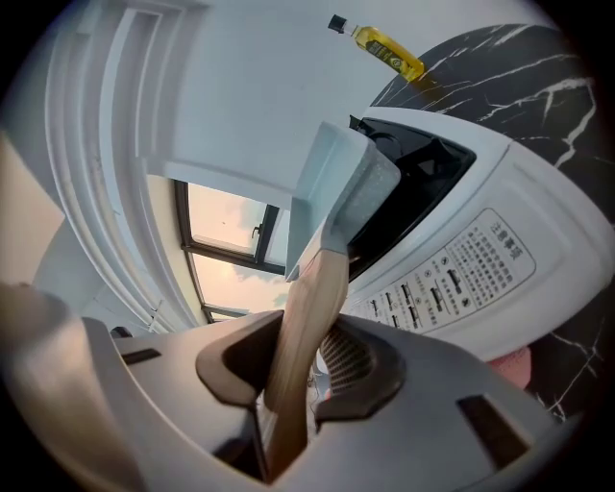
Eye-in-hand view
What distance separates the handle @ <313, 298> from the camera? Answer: About 74 mm from the camera.
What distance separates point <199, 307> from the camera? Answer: About 2276 mm from the camera.
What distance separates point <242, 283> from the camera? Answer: About 1982 mm from the camera.
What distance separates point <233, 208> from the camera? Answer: About 1238 mm from the camera.
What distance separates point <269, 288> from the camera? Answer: About 2091 mm from the camera.
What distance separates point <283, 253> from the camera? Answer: About 1626 mm from the camera.
